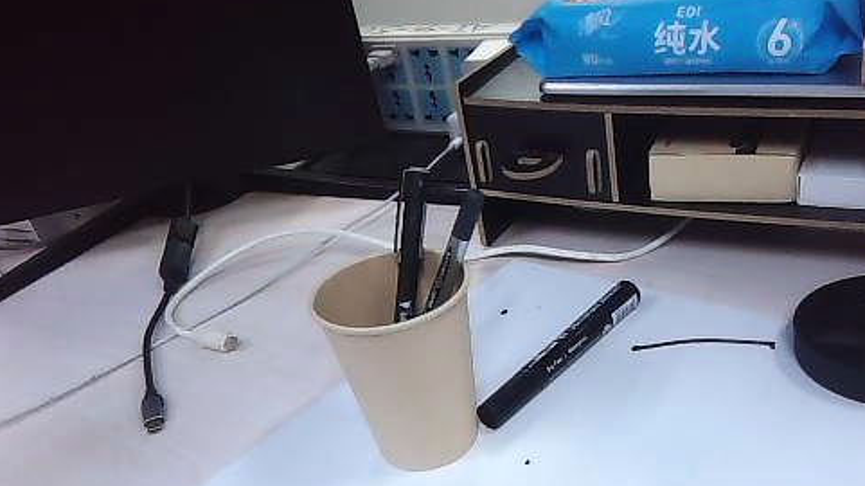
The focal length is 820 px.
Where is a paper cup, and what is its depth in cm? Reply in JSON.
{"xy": [407, 368], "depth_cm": 36.8}
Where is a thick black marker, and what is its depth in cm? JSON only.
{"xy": [603, 317], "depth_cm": 48.0}
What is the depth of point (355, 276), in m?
0.41
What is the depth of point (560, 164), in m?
0.53
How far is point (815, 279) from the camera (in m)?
0.51
